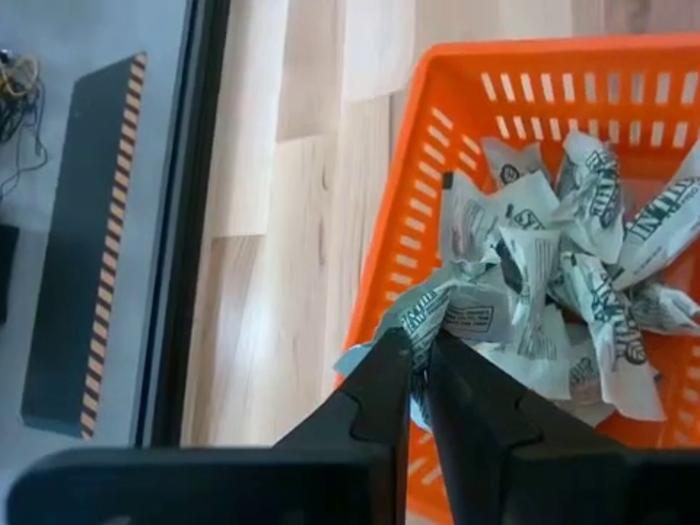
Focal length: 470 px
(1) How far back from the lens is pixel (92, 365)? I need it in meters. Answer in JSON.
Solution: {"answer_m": 1.71}
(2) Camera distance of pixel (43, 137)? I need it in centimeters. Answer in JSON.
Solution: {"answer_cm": 223}
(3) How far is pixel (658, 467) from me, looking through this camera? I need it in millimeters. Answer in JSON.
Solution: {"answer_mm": 33}
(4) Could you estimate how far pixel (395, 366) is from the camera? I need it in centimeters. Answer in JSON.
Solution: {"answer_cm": 8}
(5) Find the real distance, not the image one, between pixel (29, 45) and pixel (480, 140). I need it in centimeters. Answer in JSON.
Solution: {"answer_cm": 299}
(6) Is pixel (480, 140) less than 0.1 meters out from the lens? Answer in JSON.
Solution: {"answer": false}
